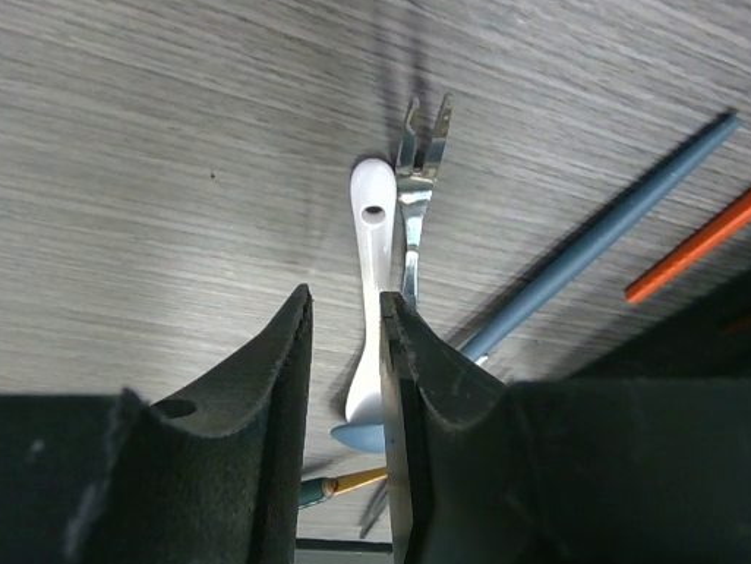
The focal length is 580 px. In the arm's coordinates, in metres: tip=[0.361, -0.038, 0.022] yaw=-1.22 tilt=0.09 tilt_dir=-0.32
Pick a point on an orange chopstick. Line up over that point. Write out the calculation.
Orange chopstick: pixel (728, 221)
Spot straight below the gripper: (348, 268)
Gap right in the picture ≈ 0.095 m
Gap up in the picture ≈ 0.020 m
Picture right, in the arm's axes = (cos(yaw), sin(yaw)) = (cos(-1.22), sin(-1.22)) = (0.344, -0.939)
Picture up, in the arm's axes = (-sin(yaw), cos(yaw)) = (0.939, 0.344)
Move = gap right × picture right + gap up × picture up = 0.095 × (0.344, -0.939) + 0.020 × (0.939, 0.344) = (0.051, -0.082) m
Goal = tip + move = (0.361, -0.038) + (0.051, -0.082) = (0.412, -0.120) m
Length of the move = √(0.051² + (-0.082)²) = 0.097 m
Lined up before the move (within 0.02 m)? 0.097 ≥ 0.02, so no
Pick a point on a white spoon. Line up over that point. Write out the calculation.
White spoon: pixel (372, 189)
Spot straight below the gripper: (348, 268)
Gap right in the picture ≈ 0.005 m
Gap up in the picture ≈ 0.033 m
Picture right, in the arm's axes = (cos(yaw), sin(yaw)) = (cos(-1.22), sin(-1.22)) = (0.344, -0.939)
Picture up, in the arm's axes = (-sin(yaw), cos(yaw)) = (0.939, 0.344)
Move = gap right × picture right + gap up × picture up = 0.005 × (0.344, -0.939) + 0.033 × (0.939, 0.344) = (0.033, 0.007) m
Goal = tip + move = (0.361, -0.038) + (0.033, 0.007) = (0.394, -0.031) m
Length of the move = √(0.033² + 0.007²) = 0.034 m
Lined up before the move (within 0.02 m)? 0.034 ≥ 0.02, so no
